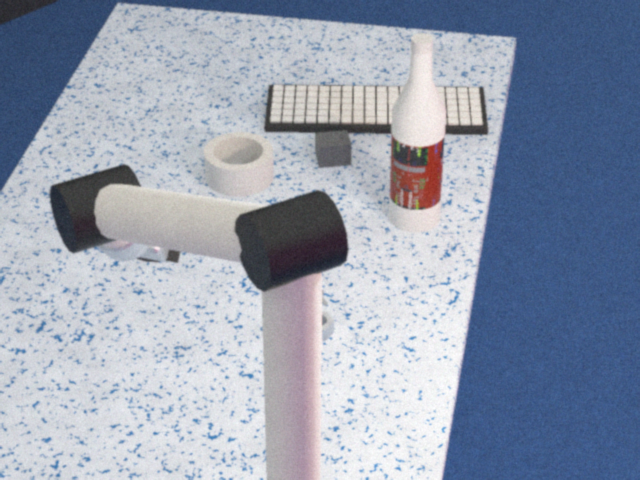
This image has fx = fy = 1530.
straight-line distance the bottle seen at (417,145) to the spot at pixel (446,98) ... 0.4 m
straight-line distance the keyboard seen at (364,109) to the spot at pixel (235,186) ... 0.3 m
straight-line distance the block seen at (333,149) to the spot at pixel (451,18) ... 2.3 m
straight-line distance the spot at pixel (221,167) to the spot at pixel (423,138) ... 0.3 m
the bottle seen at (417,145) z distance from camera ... 2.1 m
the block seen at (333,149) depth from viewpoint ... 2.4 m
